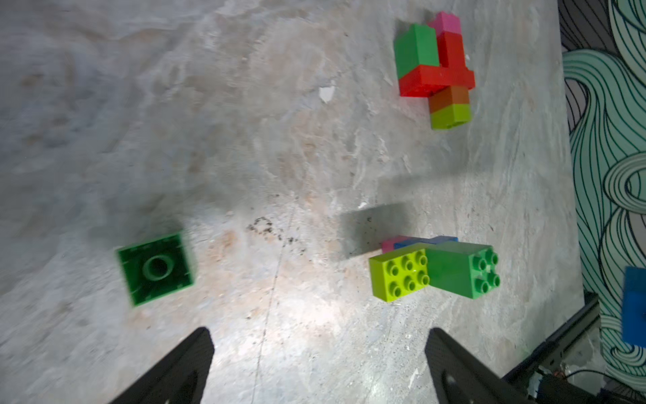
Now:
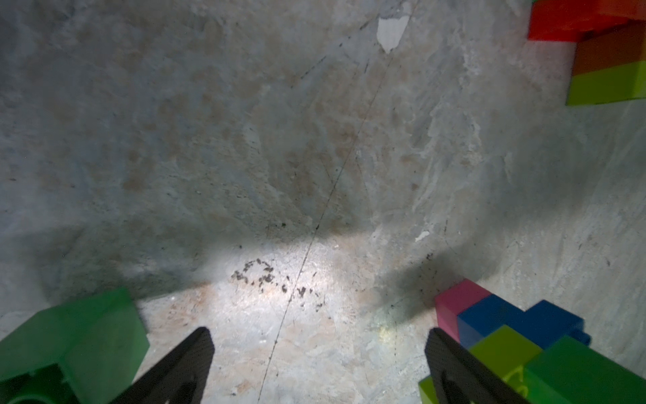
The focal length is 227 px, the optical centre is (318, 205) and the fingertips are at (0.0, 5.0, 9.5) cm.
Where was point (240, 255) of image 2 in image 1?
[252, 213]
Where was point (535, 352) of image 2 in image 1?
[431, 245]
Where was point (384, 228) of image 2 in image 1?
[338, 199]
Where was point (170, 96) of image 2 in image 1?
[215, 124]
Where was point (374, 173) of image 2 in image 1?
[327, 166]
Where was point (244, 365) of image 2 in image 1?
[255, 294]
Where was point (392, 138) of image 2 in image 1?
[335, 146]
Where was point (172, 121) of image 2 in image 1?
[215, 136]
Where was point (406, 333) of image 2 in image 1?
[363, 275]
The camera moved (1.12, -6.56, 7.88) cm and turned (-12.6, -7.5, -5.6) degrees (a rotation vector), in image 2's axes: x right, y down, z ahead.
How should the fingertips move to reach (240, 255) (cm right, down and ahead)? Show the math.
In image 1: (252, 213)
Lens distortion: small
With the camera's turn undone = (252, 213) rotated by (12.6, 7.5, 5.6) degrees = (284, 158)
Shift in y = 158 - 255 = -97 px
Pixels from centre = 158 - 205 = -47 px
Depth = (focal length × move down - pixels from centre × move ahead) / shift = (227 × (-6.56) - (-47) × 7.88) / (-97) = (-1489.12 - (-370.36)) / (-97) = -1118.76 / (-97) = 11.5 cm
Right of the camera ≈ -4.0 cm
Down from the camera ≈ 2.3 cm
From the fingertips = (right, down, depth) - fingertips = (-4.0, 2.3, 11.5) - (0.0, 5.0, 9.5) = (-4.0, -2.7, 2.0) cm
Between the fingers? no
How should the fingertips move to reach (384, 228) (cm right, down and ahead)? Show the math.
In image 1: (338, 199)
Lens distortion: small
With the camera's turn undone = (338, 199) rotated by (12.6, 7.5, 5.6) degrees = (373, 151)
Shift in y = 151 - 228 = -77 px
Pixels from centre = 151 - 205 = -54 px
Depth = (focal length × move down - pixels from centre × move ahead) / shift = (227 × (-6.56) - (-54) × 7.88) / (-77) = (-1489.12 - (-425.52)) / (-77) = -1063.6 / (-77) = 13.8 cm
Right of the camera = (x - centre x) × depth / focal length = (384 - 318) × 13.8 / 227 = 4.0 cm
Down from the camera = (y - centre y) × depth / focal length = (228 - 205) × 13.8 / 227 = 1.4 cm
From the fingertips = (right, down, depth) - fingertips = (4.0, 1.4, 13.8) - (0.0, 5.0, 9.5) = (4.0, -3.6, 4.3) cm
Between the fingers? no
